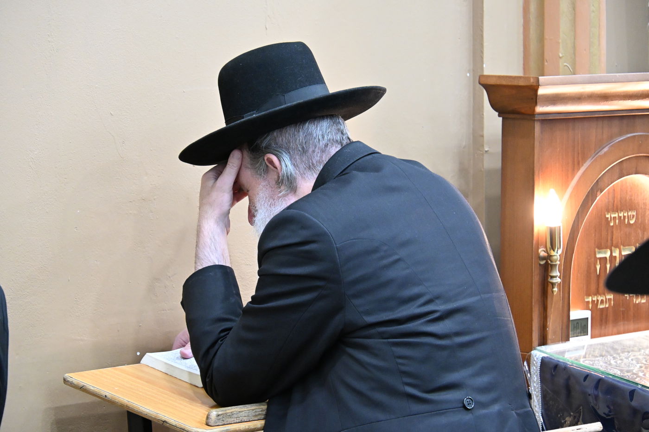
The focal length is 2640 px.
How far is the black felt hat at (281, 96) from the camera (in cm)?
472.9
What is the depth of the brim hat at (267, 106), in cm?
472.9
